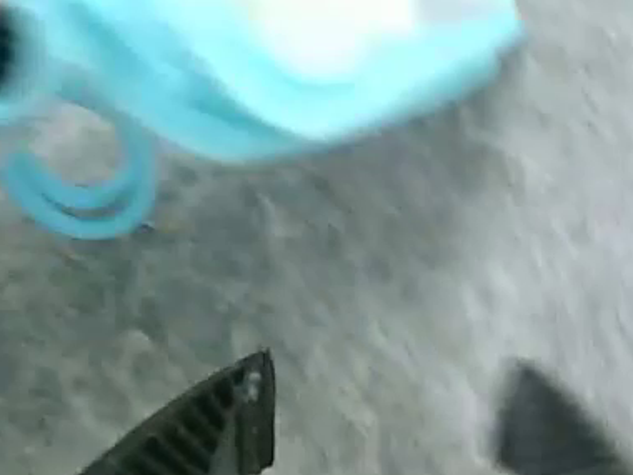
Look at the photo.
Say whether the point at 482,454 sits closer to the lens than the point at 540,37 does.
yep

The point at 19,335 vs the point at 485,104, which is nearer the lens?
point at 19,335

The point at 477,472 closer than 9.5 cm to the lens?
nope

